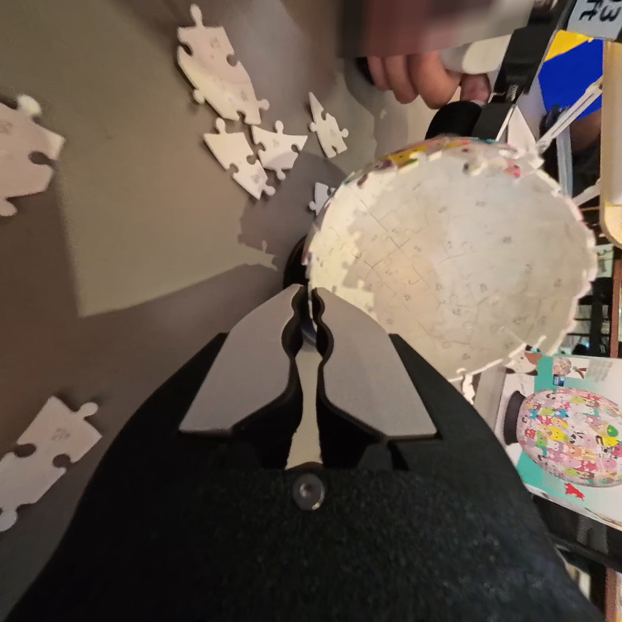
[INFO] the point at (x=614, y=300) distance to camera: 1904 millimetres.
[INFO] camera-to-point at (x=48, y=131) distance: 102 millimetres.
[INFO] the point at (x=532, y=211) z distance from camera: 115 millimetres.
